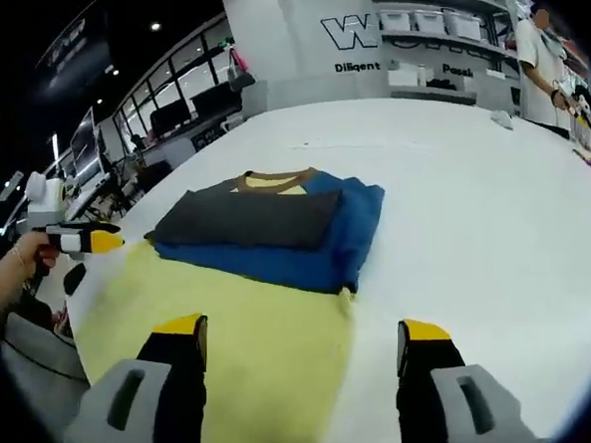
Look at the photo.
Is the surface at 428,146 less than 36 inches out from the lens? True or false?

True.

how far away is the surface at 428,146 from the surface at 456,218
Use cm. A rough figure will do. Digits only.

28

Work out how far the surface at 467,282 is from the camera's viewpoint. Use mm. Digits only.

136

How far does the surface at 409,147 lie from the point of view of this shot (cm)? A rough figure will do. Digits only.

37

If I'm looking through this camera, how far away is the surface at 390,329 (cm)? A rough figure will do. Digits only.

12

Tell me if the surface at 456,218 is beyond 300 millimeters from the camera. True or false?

False.

